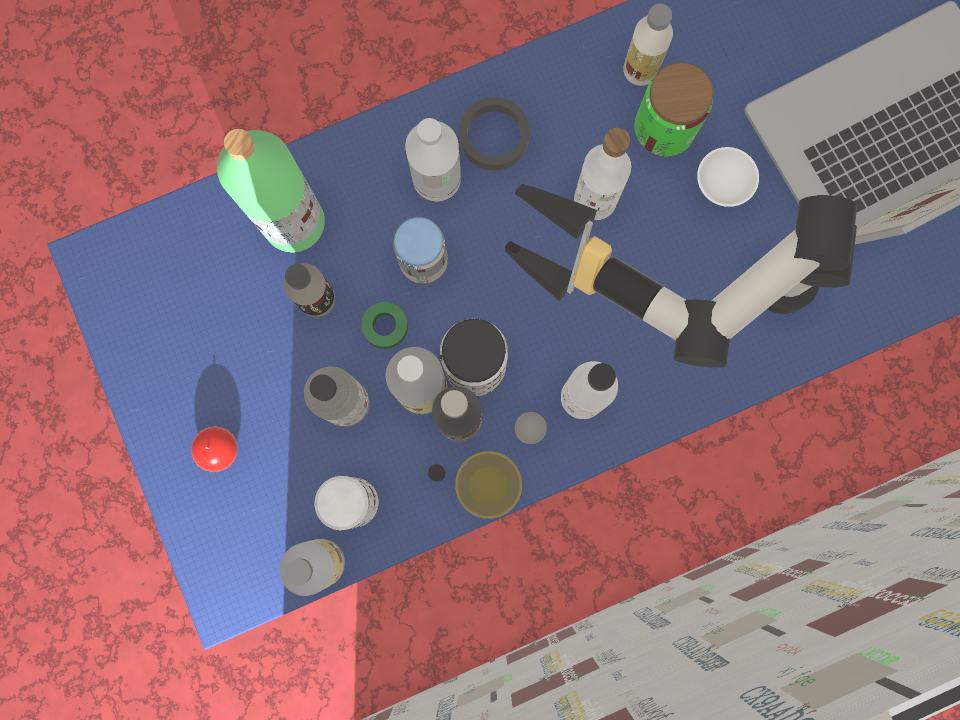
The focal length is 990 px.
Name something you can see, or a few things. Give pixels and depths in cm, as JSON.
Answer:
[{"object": "bottle", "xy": [589, 390], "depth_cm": 115.5}]

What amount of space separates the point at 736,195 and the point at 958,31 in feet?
1.31

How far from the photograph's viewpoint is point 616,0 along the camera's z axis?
2.23 metres

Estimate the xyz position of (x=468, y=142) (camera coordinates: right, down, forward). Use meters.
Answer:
(-0.016, -0.301, 1.369)

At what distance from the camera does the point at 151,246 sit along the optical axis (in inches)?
54.17

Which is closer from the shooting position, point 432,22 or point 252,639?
point 252,639

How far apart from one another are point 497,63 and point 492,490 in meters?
0.60

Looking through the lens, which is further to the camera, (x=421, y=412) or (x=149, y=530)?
(x=149, y=530)

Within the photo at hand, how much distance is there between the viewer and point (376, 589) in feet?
6.73

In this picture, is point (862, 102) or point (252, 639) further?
point (252, 639)

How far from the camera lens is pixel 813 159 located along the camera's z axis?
137.4 cm

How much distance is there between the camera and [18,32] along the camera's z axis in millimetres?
2227

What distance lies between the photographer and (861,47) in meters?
1.40

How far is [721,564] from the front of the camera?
1.96 m

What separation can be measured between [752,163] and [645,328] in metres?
0.27

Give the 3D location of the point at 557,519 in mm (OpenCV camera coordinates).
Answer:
(162, 334, 2068)

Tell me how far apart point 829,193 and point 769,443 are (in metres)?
0.84

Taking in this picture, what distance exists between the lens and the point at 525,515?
2.07 metres
